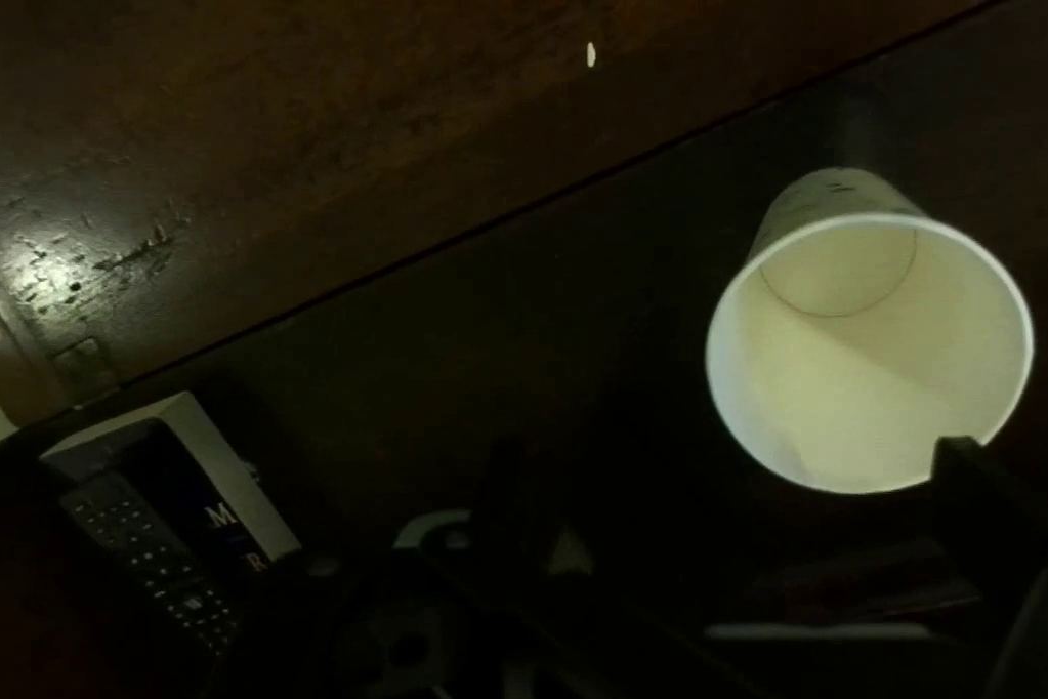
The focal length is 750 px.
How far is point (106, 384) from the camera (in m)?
0.438
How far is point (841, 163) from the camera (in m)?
0.294
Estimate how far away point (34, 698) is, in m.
0.440
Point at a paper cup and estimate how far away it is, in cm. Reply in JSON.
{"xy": [872, 334], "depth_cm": 30.3}
